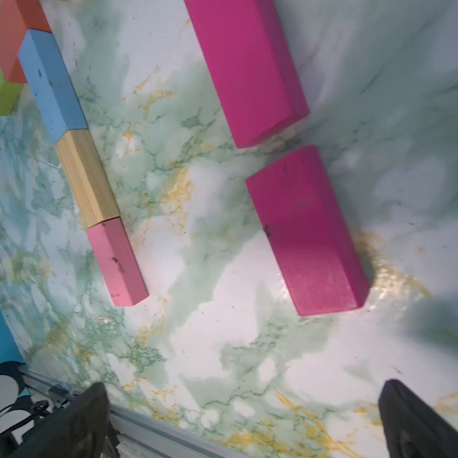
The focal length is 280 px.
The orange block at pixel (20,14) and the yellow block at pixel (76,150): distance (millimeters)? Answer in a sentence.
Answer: The straight-line distance between the orange block at pixel (20,14) and the yellow block at pixel (76,150) is 84 mm.
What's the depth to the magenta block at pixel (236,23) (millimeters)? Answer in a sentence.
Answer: The magenta block at pixel (236,23) appears at a camera distance of 100 mm.
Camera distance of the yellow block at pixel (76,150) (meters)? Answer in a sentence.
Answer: The yellow block at pixel (76,150) is at a depth of 0.187 m.
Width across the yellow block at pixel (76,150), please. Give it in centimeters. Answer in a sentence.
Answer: Edge to edge, the yellow block at pixel (76,150) spans 2.7 cm.
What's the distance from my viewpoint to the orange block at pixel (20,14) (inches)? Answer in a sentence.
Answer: The orange block at pixel (20,14) has a depth from the camera of 6.9 in.
